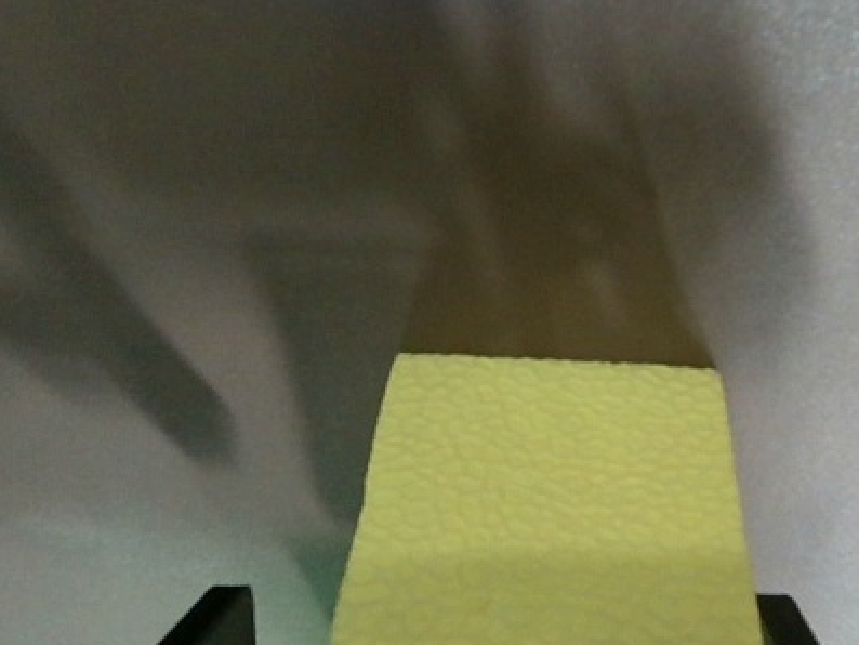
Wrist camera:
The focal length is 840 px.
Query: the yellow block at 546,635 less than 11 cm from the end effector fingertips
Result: Yes.
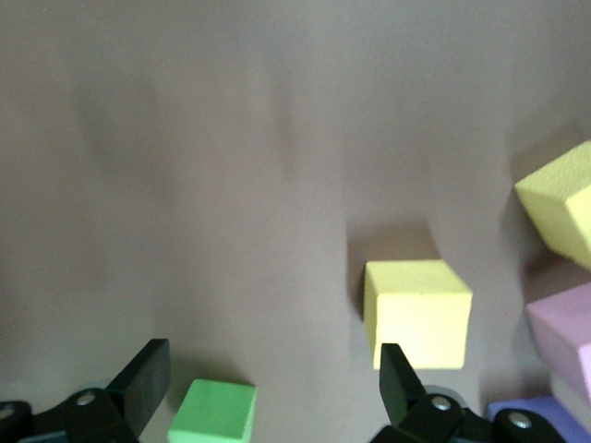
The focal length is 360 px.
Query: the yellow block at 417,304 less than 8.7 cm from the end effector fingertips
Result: No.
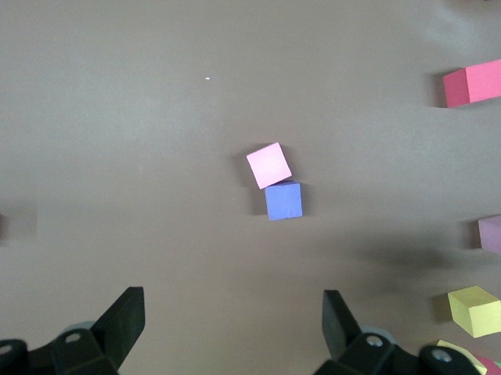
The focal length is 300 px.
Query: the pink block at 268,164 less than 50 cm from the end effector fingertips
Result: Yes.
